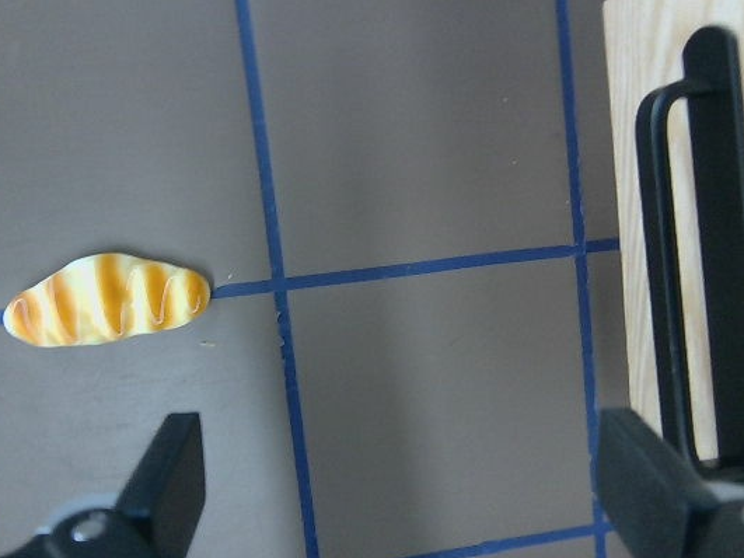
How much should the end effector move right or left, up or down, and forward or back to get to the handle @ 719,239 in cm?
right 15.9 centimeters; up 1.9 centimeters; forward 16.1 centimeters
